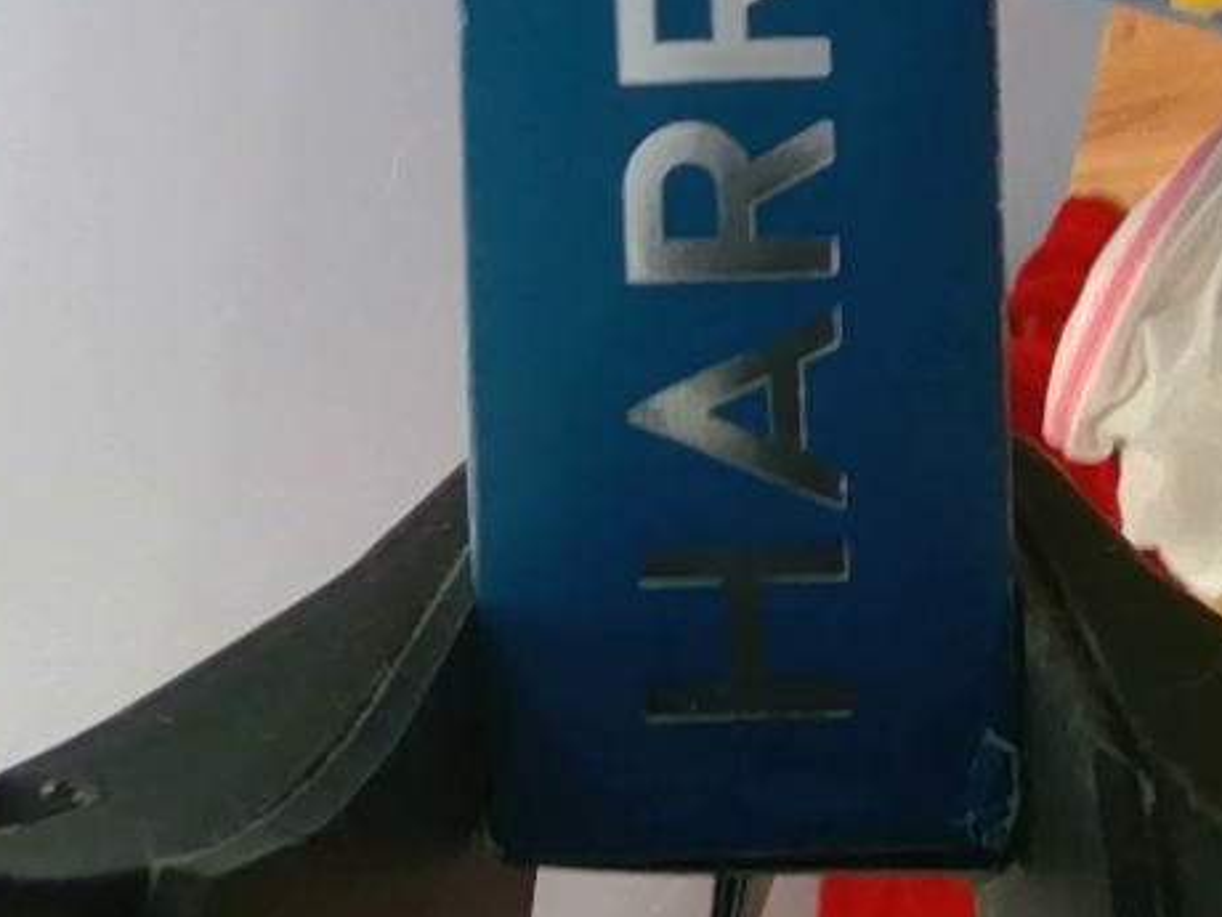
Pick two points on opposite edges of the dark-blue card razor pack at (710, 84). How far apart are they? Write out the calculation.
Physical span ≈ 3.2 cm
Edges: (463, 91), (995, 77)
Span in the image = √((995 - 463)² + (91 - 77)²) = 532 px
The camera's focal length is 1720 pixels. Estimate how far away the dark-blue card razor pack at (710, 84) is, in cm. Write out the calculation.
Depth = focal length × physical span / span in the image = 1720 × 3.2 / 532 = 10.3 cm
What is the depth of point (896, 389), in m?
0.105
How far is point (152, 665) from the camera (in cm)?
87.4
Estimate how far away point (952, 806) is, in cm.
10.6
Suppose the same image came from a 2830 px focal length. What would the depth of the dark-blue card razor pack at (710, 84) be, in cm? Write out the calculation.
Depth = focal length × physical span / span in the image = 2830 × 3.2 / 532 = 17.0 cm
